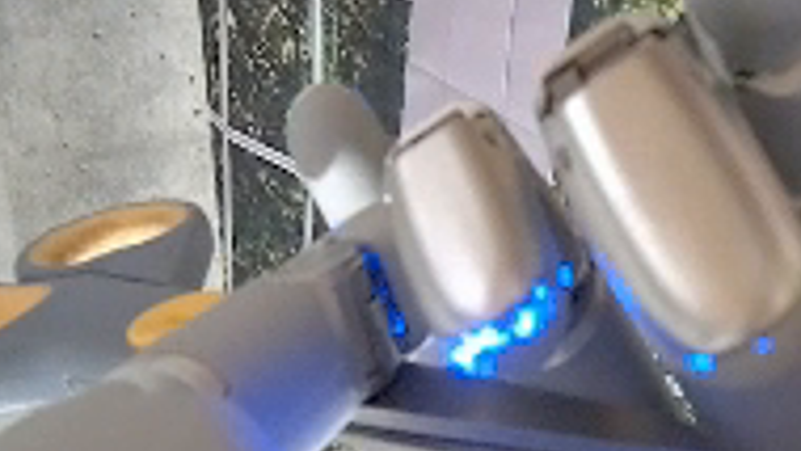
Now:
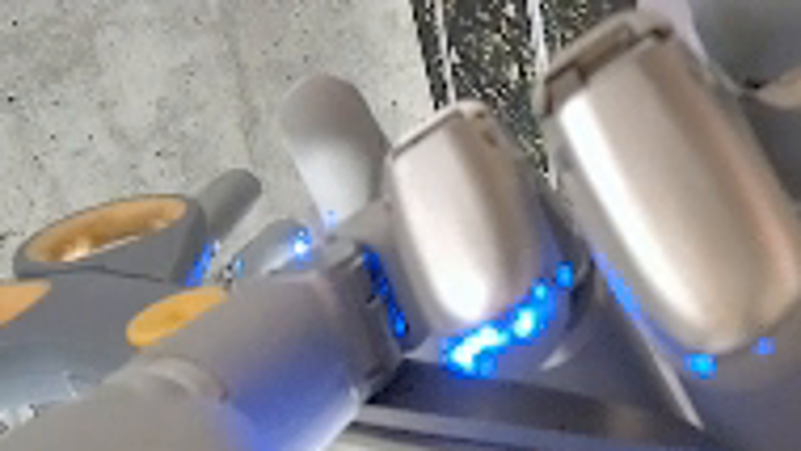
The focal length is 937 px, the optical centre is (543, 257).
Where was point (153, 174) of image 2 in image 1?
out of view
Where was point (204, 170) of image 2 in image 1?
out of view
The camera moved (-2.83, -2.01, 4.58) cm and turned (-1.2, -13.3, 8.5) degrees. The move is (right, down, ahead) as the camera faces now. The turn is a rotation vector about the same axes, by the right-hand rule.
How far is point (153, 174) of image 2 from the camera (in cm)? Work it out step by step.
In image 1: out of view, so can't triangulate
Depth ≈ 85.0 cm
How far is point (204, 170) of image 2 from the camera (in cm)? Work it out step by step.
In image 1: out of view, so can't triangulate
Depth ≈ 87.7 cm
